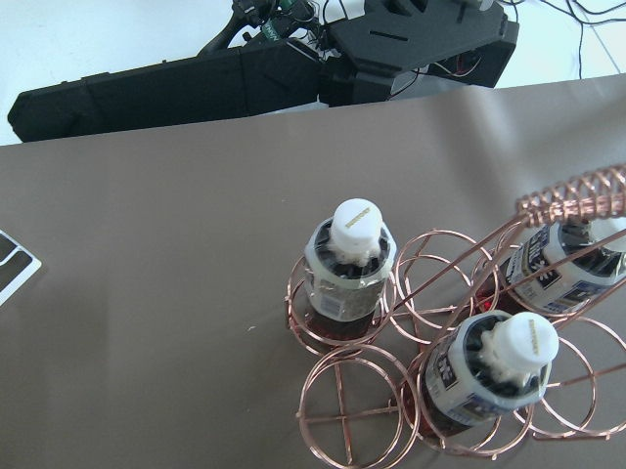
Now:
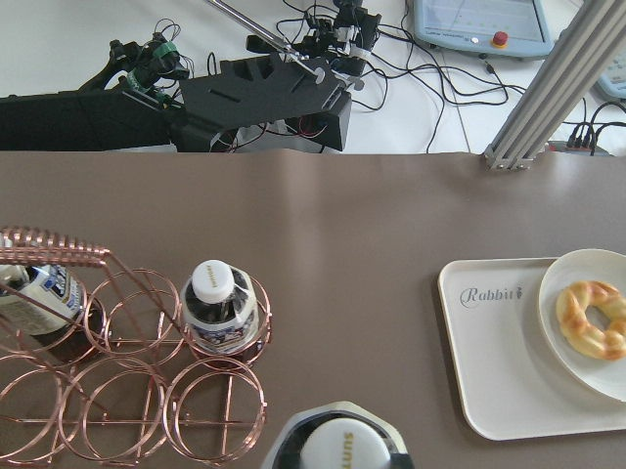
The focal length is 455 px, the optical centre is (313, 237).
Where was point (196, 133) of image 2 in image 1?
[372, 80]
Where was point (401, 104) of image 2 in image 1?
[534, 30]
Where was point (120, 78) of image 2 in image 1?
[245, 35]
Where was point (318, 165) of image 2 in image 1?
[506, 99]
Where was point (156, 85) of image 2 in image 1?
[292, 36]
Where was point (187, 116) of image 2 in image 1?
[354, 63]
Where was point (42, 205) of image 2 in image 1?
[230, 180]
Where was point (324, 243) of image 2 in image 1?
[544, 183]
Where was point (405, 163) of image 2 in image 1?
[596, 87]
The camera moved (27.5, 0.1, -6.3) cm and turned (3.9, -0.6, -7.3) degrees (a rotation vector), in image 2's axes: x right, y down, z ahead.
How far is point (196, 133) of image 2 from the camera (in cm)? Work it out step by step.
Same point in image 1: (372, 80)
Lens distortion: small
Corrected for the turn = (372, 80) rotated by (-3.9, 0.6, 7.3) degrees = (393, 122)
Shift in x = 393 − 196 = 197 px
Pixels from centre = 393 − 313 = 80 px
Depth = (focal length × move right − pixels from centre × move ahead) / shift = (455 × 27.5 − 80 × (-6.3)) / 197 = (12512.5 − (-504)) / 197 = 13016.5 / 197 = 66.1 cm
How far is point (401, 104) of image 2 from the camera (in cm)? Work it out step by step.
Same point in image 1: (534, 30)
Lens distortion: small
Corrected for the turn = (534, 30) rotated by (-3.9, 0.6, 7.3) degrees = (556, 94)
Shift in x = 556 − 401 = 155 px
Pixels from centre = 556 − 313 = 243 px
Depth = (focal length × move right − pixels from centre × move ahead) / shift = (455 × 27.5 − 243 × (-6.3)) / 155 = (12512.5 − (-1530.9)) / 155 = 14043.4 / 155 = 90.6 cm
